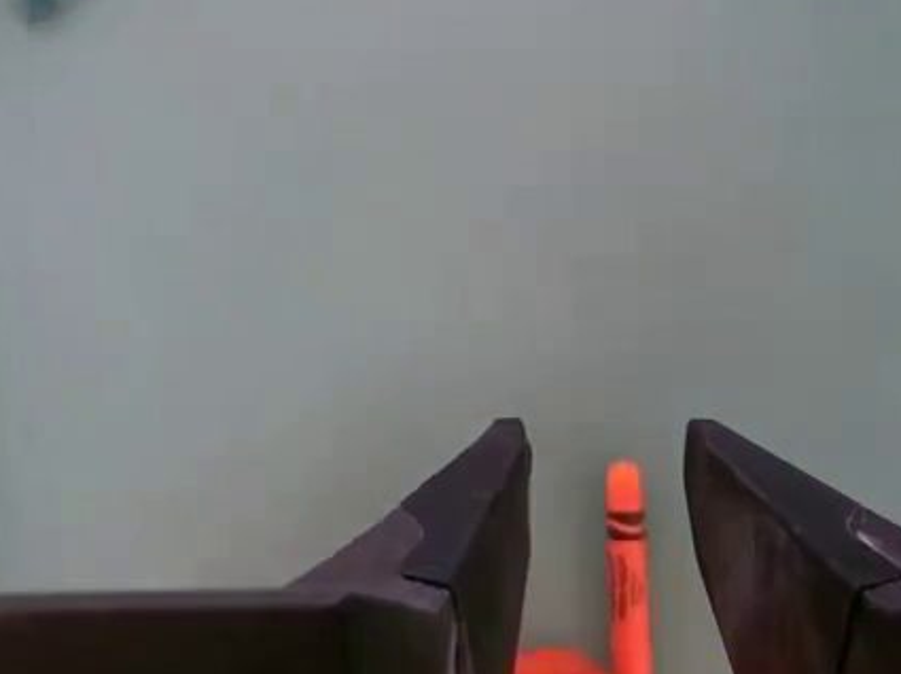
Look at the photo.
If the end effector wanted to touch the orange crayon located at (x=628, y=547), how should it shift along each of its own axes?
Right 0.008 m / down 0.035 m / forward 0.023 m

